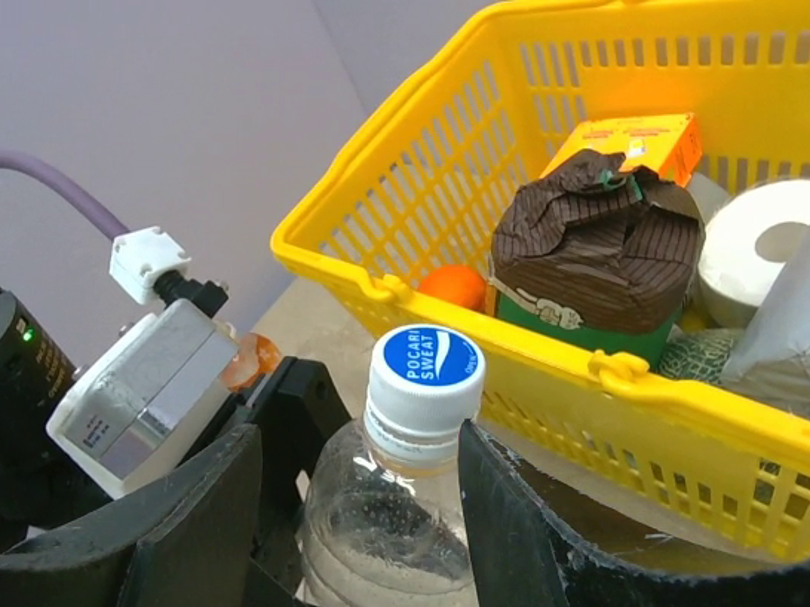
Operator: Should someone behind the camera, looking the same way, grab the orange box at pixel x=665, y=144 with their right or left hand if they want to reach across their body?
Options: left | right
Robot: left
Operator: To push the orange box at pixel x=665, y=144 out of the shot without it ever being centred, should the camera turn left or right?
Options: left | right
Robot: left
